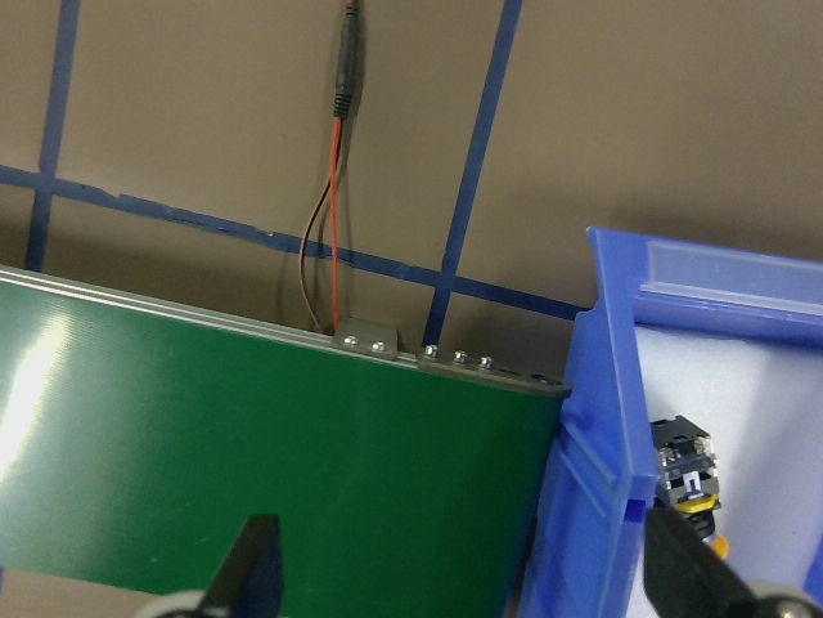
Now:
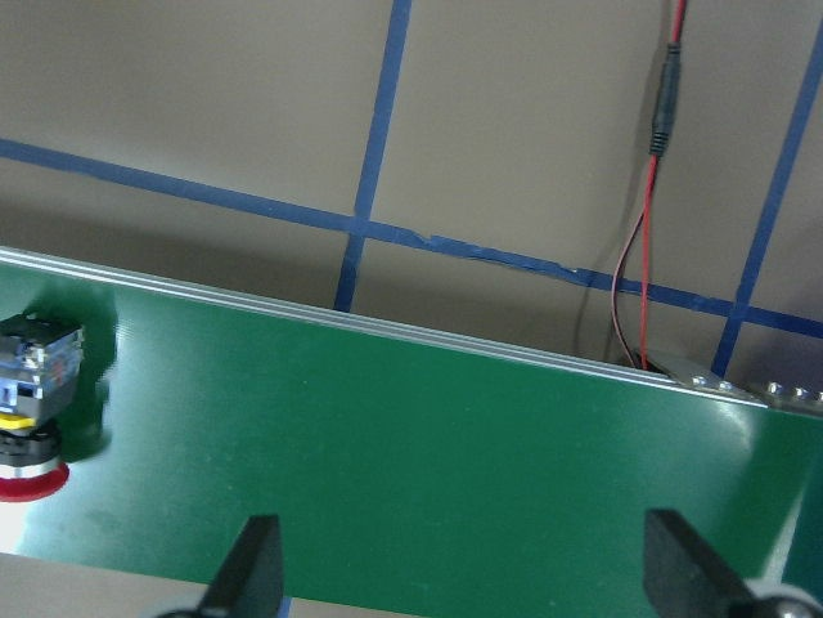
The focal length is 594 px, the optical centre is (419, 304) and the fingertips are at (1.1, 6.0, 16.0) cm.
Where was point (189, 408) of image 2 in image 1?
out of view
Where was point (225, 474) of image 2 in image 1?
out of view
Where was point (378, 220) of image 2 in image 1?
[64, 177]
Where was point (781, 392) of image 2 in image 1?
[438, 354]
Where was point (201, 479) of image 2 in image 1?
out of view
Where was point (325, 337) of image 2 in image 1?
out of view
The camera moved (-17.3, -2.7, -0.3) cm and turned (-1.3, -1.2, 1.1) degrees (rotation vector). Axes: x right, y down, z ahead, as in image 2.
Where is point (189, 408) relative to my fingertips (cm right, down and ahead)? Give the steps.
Same point in image 1: out of view, so can't triangulate
Depth ~ 28.8 cm
Right of the camera = (x - centre x) * depth / focal length = (189 - 419) * 28.8 / 594 = -11.2 cm
Down from the camera = (y - centre y) * depth / focal length = (408 - 304) * 28.8 / 594 = 5.0 cm
From the fingertips = (right, down, depth) - fingertips = (-11.2, 5.0, 28.8) - (1.1, 6.0, 16.0) = (-12.3, -1.0, 12.8) cm
Would closing now pinch that exact spot? no
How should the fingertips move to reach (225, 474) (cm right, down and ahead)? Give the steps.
Same point in image 1: out of view, so can't triangulate
Depth ~ 29.6 cm
Right of the camera = (x - centre x) * depth / focal length = (225 - 419) * 29.6 / 594 = -9.7 cm
Down from the camera = (y - centre y) * depth / focal length = (474 - 304) * 29.6 / 594 = 8.5 cm
From the fingertips = (right, down, depth) - fingertips = (-9.7, 8.5, 29.6) - (1.1, 6.0, 16.0) = (-10.8, 2.5, 13.6) cm
Would closing now pinch that exact spot? no
